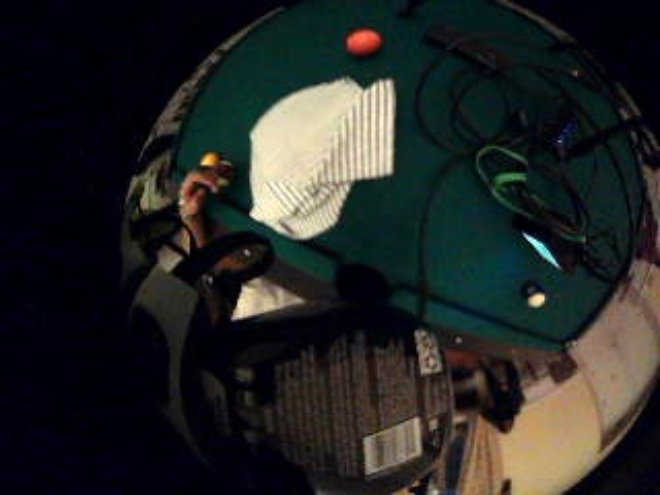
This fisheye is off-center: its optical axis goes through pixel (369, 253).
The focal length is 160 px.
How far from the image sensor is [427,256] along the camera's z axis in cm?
31.1

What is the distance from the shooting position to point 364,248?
33.5 centimetres
